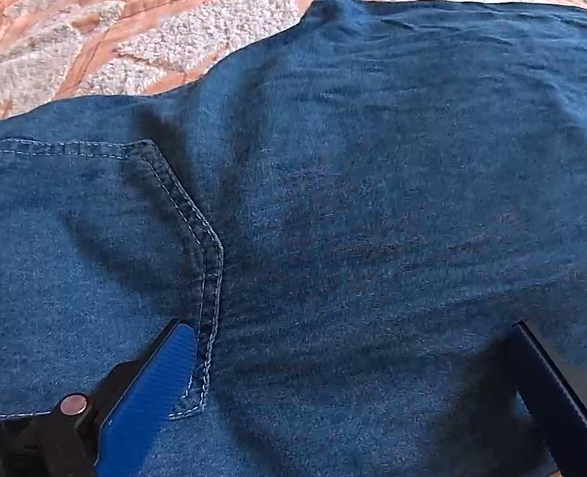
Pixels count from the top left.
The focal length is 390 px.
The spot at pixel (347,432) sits 9 centimetres from the camera.
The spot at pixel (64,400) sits 7 centimetres from the camera.
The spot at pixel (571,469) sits 6 centimetres from the camera.
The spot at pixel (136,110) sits 14 centimetres from the camera.
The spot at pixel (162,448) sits 9 centimetres from the camera.
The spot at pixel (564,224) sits 11 centimetres from the camera.
